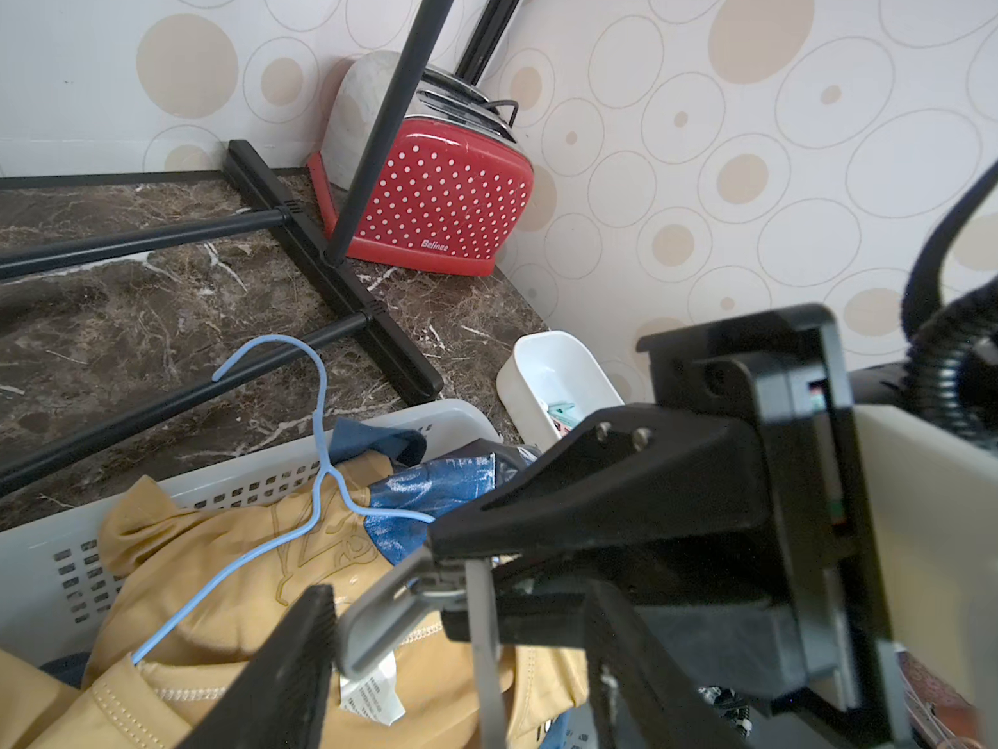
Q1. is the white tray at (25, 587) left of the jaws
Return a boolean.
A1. true

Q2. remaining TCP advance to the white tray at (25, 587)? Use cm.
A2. That'd be 7.9 cm.

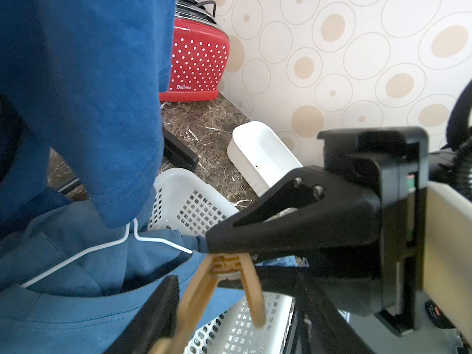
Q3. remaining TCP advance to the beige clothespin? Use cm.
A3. That'd be 1.1 cm.

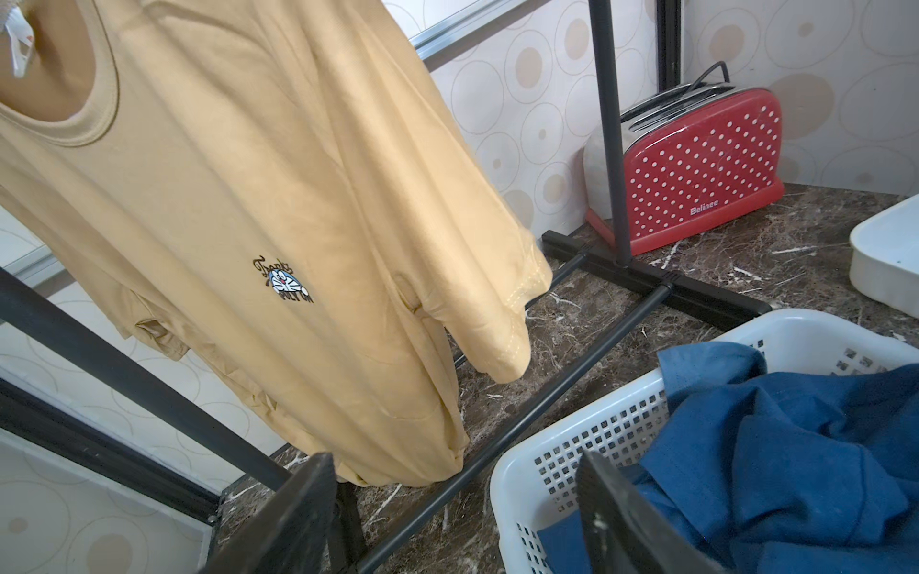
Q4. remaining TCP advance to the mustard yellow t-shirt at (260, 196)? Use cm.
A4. That'd be 13.3 cm.

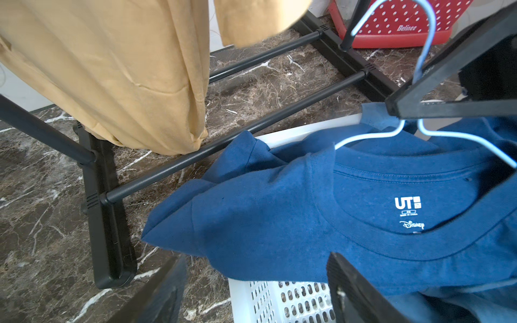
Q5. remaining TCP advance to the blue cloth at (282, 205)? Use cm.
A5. That'd be 7.3 cm.

